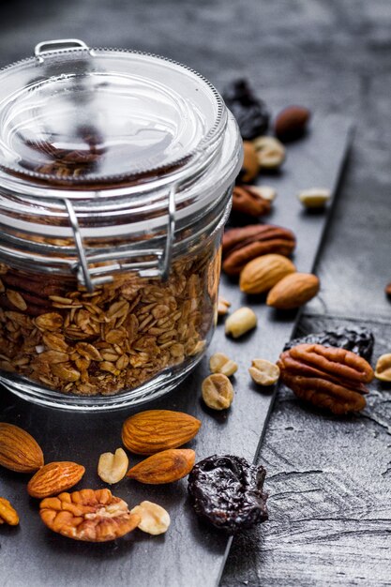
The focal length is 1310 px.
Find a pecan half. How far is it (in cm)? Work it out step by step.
Pixel: (88, 516)
Edges: (39, 511), (140, 520)
Apparent size = √((140 − 39)² + (520 − 511)²) = 101 px
Actual size ≈ 2.9 cm
Depth = focal length × actual size ÷ apparent size = 1310 × 2.9 ÷ 101 = 37.6 cm
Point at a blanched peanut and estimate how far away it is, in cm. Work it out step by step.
Pixel: (152, 518)
Edges: (136, 505), (167, 529)
Apparent size = √((167 − 136)² + (529 − 505)²) = 39 px
Actual size ≈ 1.1 cm
Depth = focal length × actual size ÷ apparent size = 1310 × 1.1 ÷ 39 = 36.9 cm
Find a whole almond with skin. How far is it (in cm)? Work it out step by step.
Pixel: (157, 430)
Edges: (122, 436), (200, 424)
Apparent size = √((200 − 122)² + (436 − 424)²) = 79 px
Actual size ≈ 2.5 cm
Depth = focal length × actual size ÷ apparent size = 1310 × 2.5 ÷ 79 = 41.5 cm
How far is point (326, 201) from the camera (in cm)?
51.5
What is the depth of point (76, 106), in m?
0.410
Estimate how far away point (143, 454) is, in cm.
40.7
